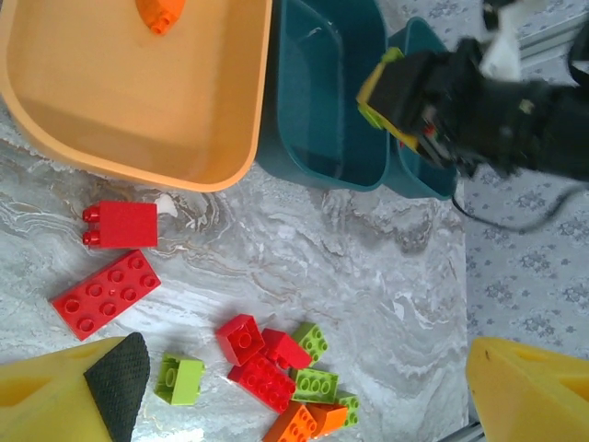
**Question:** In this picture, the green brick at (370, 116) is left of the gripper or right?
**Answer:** right

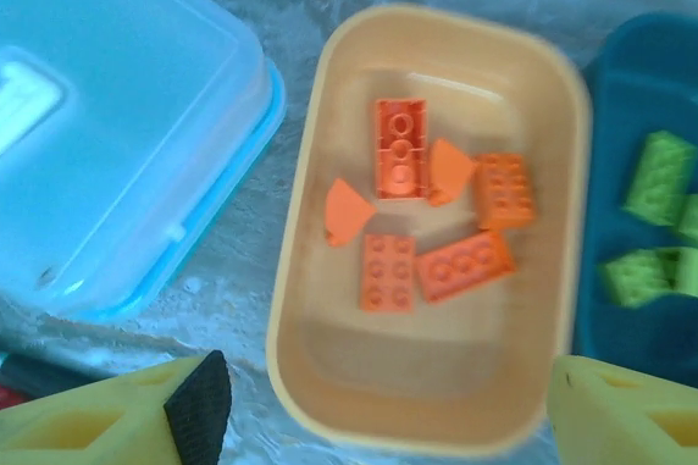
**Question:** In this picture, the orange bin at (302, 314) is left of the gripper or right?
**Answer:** left

